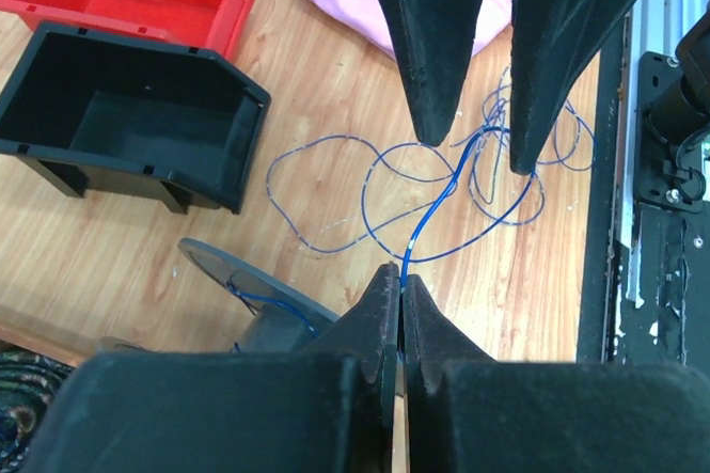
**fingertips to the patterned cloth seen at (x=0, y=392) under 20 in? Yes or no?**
Yes.

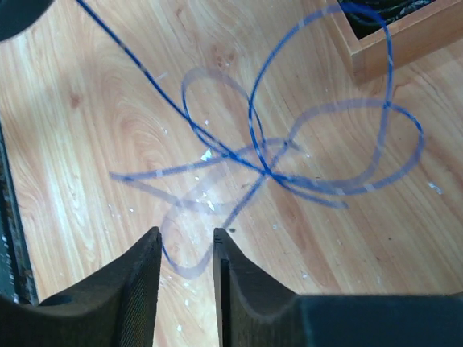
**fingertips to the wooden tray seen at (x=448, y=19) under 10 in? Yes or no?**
Yes.

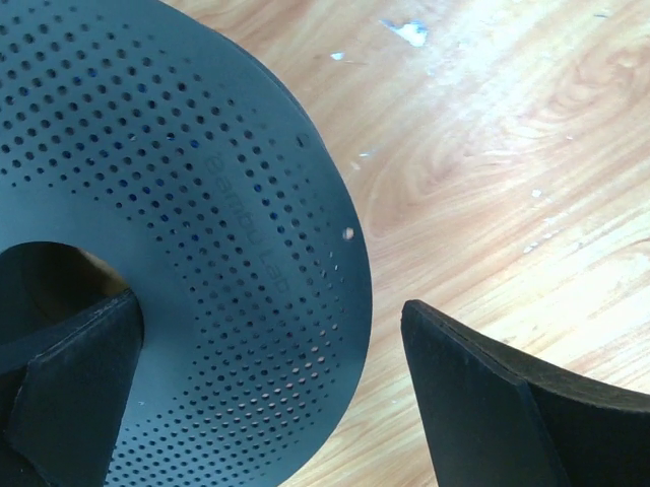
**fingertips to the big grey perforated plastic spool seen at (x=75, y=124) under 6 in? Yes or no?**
Yes.

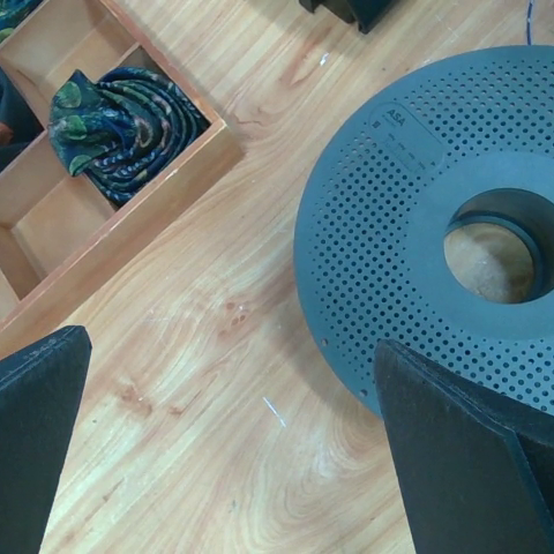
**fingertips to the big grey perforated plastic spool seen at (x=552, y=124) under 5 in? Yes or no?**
No.

